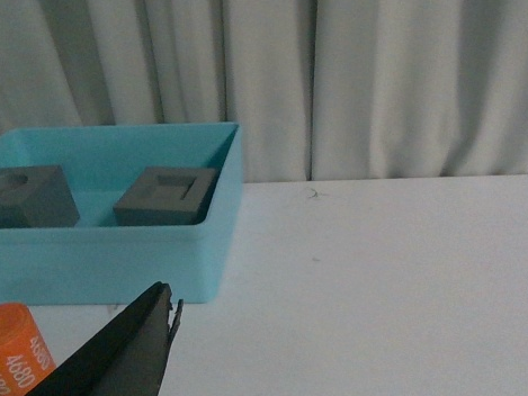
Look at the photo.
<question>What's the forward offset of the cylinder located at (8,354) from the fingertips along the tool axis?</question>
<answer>That'd be 14.1 cm.</answer>
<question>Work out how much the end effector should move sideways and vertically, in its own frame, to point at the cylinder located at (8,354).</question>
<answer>Move 21.9 cm to the left and 19.9 cm down.</answer>
